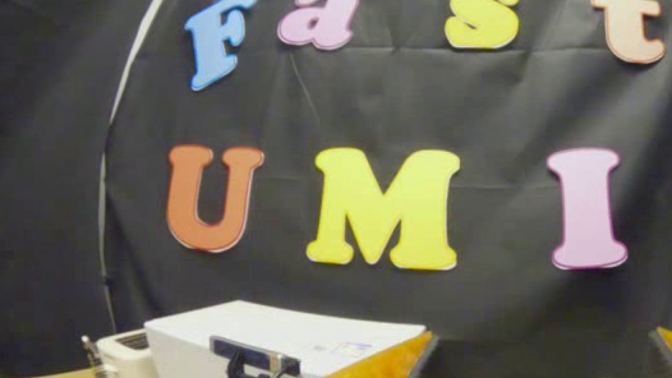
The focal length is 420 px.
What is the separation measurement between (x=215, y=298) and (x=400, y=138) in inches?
26.73

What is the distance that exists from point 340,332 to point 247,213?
0.454 m

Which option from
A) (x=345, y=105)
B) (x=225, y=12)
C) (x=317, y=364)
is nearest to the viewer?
(x=317, y=364)

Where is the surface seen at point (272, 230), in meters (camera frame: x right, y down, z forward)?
(-0.163, 0.112, 1.009)

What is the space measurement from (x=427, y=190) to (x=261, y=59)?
63.6 cm

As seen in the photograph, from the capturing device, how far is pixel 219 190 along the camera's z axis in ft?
3.536

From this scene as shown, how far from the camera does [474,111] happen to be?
2.936ft

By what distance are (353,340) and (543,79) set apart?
2.484 feet

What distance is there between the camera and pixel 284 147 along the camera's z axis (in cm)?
103.7

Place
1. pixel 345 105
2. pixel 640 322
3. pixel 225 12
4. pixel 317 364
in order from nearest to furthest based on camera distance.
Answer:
1. pixel 317 364
2. pixel 640 322
3. pixel 345 105
4. pixel 225 12

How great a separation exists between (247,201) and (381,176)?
14.22 inches

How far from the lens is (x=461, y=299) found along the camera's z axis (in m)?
0.832

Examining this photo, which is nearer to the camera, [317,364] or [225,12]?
[317,364]

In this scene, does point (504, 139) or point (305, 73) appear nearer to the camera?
point (504, 139)

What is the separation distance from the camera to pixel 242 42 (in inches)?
44.94

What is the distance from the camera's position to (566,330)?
2.434ft

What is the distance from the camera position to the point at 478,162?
86.7 cm

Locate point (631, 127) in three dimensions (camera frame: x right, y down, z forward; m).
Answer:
(0.642, -0.162, 0.719)

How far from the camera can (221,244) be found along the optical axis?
105.2cm

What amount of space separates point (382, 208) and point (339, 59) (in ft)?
1.480

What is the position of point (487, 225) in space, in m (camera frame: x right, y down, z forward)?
(0.323, 0.091, 0.834)

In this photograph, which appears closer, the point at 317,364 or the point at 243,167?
the point at 317,364

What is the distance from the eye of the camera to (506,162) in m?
0.840
